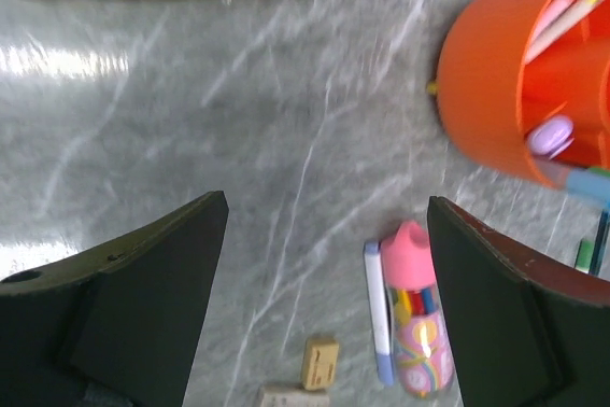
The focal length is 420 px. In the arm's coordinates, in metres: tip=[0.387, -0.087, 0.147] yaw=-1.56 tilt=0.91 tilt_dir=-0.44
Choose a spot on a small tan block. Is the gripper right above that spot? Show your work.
Small tan block: pixel (321, 352)
Where the gripper would land: (230, 163)
Error right in the picture ≈ 0.060 m
Error up in the picture ≈ -0.140 m
Picture right, in the arm's axes = (cos(yaw), sin(yaw)) = (cos(-1.56), sin(-1.56)) = (0.011, -1.000)
Picture up, in the arm's axes = (-sin(yaw), cos(yaw)) = (1.000, 0.011)
Move = error right × picture right + error up × picture up = 0.060 × (0.011, -1.000) + (-0.140) × (1.000, 0.011) = (-0.139, -0.062) m
New position = tip + move = (0.387, -0.087) + (-0.139, -0.062) = (0.248, -0.149) m
Distance to move = √((-0.139)² + (-0.062)²) = 0.152 m
Lined up (within 0.02 m)? 0.152 ≥ 0.02, so no
